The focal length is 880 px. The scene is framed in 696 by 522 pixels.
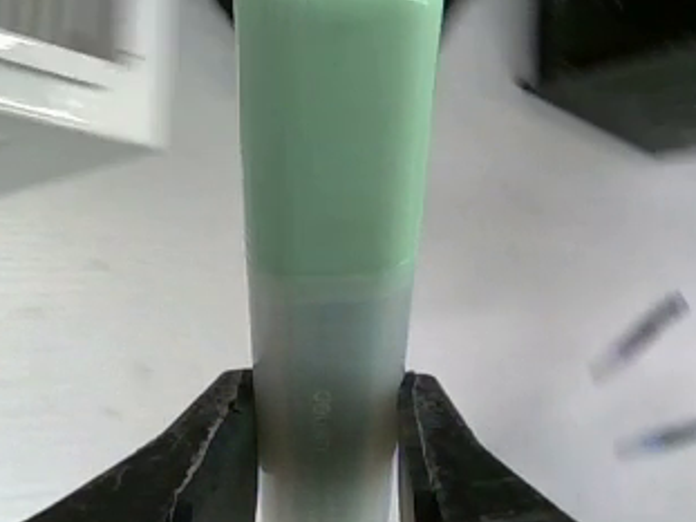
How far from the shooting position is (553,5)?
0.552 m

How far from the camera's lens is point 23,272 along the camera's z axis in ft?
1.015

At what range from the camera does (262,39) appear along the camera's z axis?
0.099 metres

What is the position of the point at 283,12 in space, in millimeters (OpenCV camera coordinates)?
(-7, -27, 97)

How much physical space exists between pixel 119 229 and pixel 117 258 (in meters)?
0.011

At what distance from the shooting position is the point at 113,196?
1.111 ft

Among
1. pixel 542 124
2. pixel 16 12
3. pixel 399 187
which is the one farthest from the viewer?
pixel 542 124

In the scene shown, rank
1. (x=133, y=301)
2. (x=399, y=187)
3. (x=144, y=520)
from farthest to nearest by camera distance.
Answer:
1. (x=133, y=301)
2. (x=399, y=187)
3. (x=144, y=520)

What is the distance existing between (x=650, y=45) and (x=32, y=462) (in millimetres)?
386

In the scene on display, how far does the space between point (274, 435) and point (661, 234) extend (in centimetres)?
59.4

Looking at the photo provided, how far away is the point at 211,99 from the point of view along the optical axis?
1.237 ft

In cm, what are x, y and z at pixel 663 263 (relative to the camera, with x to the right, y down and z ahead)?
(24.3, 0.2, 67.1)

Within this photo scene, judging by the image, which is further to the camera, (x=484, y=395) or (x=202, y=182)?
(x=484, y=395)

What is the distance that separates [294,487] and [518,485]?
0.057 meters

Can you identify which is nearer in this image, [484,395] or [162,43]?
[162,43]

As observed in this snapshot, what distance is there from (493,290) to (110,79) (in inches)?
13.73

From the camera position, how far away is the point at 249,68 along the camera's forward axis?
103 mm

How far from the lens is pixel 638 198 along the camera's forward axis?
2.139 feet

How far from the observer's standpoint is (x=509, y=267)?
0.522 meters

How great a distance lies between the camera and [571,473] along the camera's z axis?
0.550 metres

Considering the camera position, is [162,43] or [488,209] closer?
[162,43]

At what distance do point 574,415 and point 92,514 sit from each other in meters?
0.508

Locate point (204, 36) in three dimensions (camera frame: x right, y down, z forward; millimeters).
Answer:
(-61, -95, 378)
